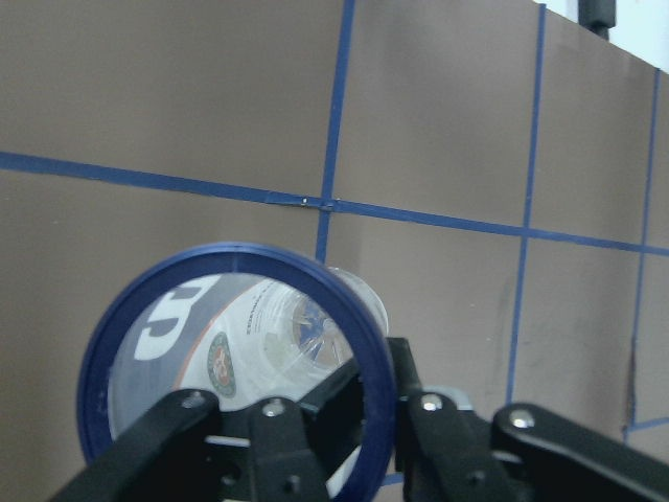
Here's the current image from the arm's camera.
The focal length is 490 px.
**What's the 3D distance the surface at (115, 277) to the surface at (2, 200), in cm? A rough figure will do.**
The distance is about 7 centimetres.

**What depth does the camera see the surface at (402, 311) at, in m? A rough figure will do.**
Its depth is about 0.43 metres.

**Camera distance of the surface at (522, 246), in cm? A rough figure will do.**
Roughly 51 centimetres from the viewpoint.

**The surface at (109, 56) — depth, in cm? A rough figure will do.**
The surface at (109, 56) sits about 30 centimetres away.

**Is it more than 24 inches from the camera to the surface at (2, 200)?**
no

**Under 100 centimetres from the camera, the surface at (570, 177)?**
yes

